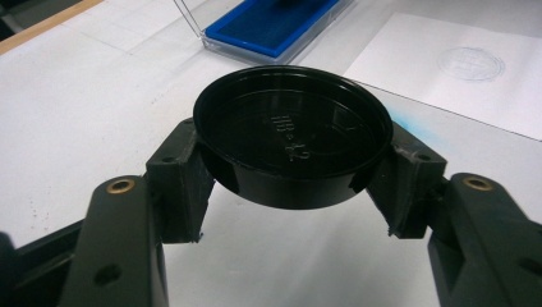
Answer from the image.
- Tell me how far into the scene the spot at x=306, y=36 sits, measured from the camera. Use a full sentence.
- Measured from the camera, the spot at x=306, y=36 is 23.8 cm away.
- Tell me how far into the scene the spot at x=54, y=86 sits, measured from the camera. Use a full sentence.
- Measured from the camera, the spot at x=54, y=86 is 25.9 cm away.
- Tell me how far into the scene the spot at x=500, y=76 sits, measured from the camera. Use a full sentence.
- Measured from the camera, the spot at x=500, y=76 is 19.3 cm away.
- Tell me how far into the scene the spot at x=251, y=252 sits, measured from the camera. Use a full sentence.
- Measured from the camera, the spot at x=251, y=252 is 14.2 cm away.
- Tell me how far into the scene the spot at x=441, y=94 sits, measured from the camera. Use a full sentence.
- Measured from the camera, the spot at x=441, y=94 is 18.9 cm away.
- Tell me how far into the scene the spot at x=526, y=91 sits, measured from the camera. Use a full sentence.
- Measured from the camera, the spot at x=526, y=91 is 18.1 cm away.
